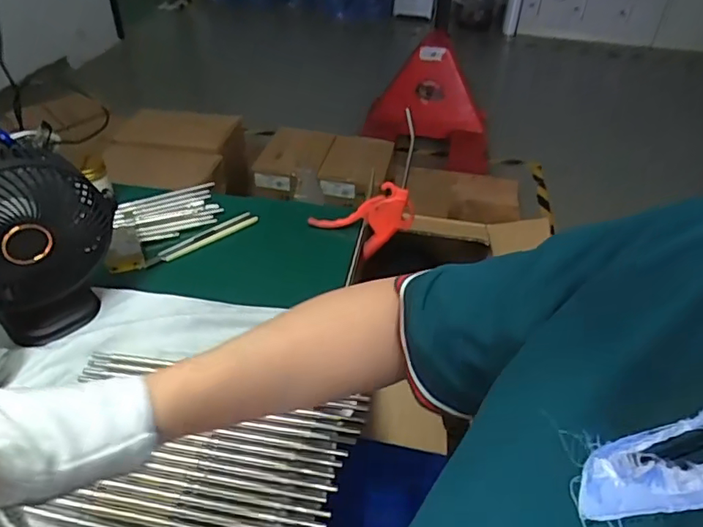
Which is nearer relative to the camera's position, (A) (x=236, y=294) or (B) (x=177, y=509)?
(B) (x=177, y=509)

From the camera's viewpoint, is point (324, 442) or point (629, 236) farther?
point (324, 442)

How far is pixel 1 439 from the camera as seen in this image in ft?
0.77

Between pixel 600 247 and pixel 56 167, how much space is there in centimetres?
43.7

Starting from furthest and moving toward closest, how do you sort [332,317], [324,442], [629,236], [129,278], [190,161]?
[190,161] → [129,278] → [324,442] → [332,317] → [629,236]

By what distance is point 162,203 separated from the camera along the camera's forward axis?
2.344 ft

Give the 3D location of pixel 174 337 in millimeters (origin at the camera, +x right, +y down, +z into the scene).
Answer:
(-172, 72, 539)

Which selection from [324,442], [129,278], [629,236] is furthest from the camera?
[129,278]

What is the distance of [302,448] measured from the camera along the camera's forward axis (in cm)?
44.9

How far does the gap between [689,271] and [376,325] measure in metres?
0.20

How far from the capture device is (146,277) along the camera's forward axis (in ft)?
2.10

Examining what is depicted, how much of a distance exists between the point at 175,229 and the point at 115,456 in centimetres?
46.1

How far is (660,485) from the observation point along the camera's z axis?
0.18 m

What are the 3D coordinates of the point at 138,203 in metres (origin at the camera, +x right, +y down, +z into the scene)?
(-0.276, -0.078, 0.715)

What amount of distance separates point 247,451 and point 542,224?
1.903ft

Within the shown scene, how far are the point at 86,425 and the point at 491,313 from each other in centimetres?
21.7

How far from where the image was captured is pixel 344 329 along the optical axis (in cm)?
36.4

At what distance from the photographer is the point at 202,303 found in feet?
1.88

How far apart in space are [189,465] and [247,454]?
45mm

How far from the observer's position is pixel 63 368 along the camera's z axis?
0.52 metres

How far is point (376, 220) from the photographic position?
651 mm

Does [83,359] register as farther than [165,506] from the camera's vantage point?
Yes

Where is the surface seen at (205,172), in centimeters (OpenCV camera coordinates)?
(-39.7, -24.8, 150.3)
